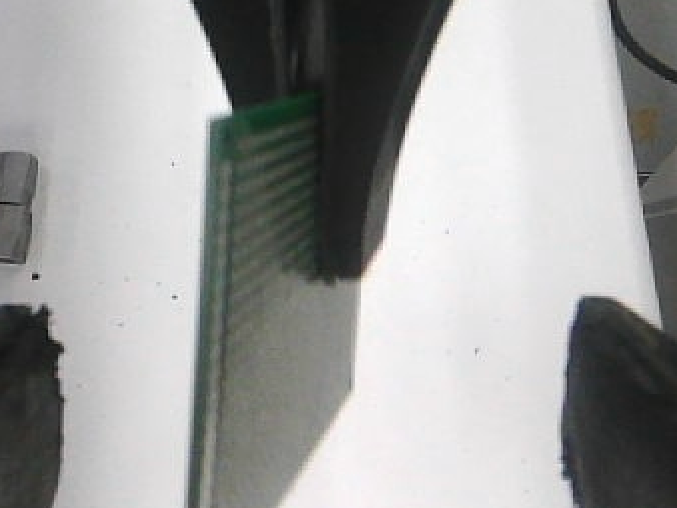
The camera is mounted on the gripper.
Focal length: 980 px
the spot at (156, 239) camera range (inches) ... 13.5
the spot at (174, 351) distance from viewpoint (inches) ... 13.2
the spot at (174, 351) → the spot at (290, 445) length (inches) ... 7.9
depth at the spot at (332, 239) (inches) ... 5.5
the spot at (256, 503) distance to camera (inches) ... 4.9
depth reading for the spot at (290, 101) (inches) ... 4.6
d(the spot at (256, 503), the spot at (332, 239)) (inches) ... 1.5
